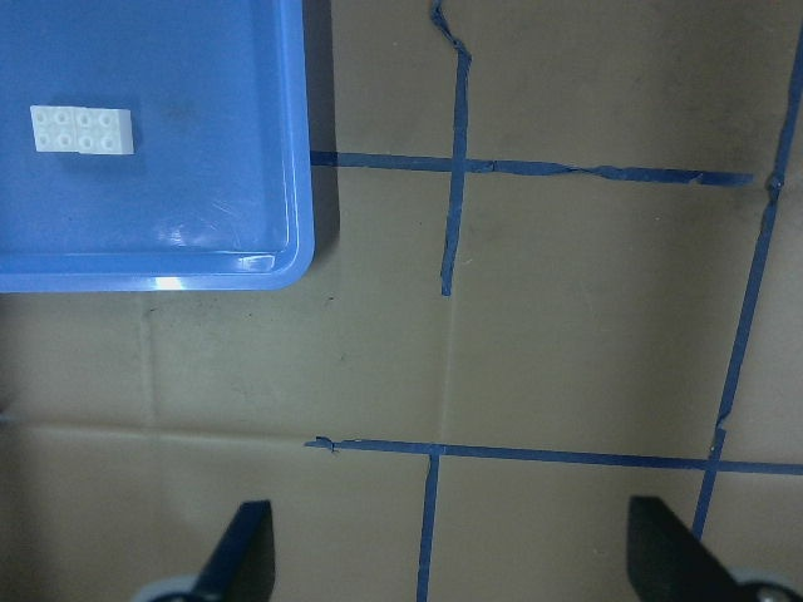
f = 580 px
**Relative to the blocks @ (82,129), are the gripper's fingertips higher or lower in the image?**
The gripper's fingertips are lower in the image.

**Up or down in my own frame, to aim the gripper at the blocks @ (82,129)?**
The gripper should go up.

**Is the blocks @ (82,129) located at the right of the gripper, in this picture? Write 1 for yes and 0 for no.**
0

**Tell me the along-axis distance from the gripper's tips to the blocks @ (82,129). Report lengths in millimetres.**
Something like 272 millimetres.

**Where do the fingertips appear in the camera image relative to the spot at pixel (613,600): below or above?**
In the camera image, the fingertips are above the spot at pixel (613,600).

